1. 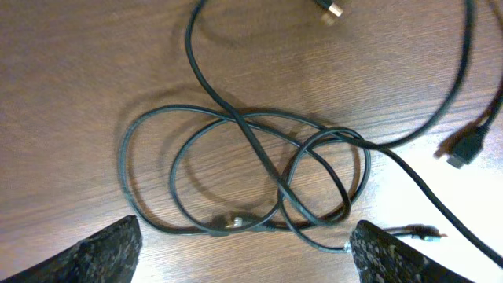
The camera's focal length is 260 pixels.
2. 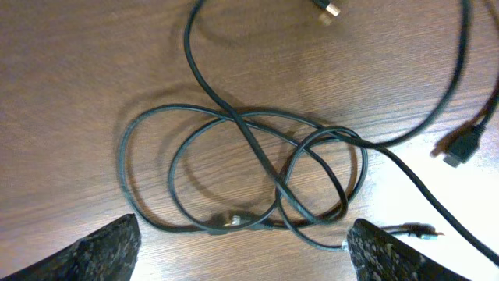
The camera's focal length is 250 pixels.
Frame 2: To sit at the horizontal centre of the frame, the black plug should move left.
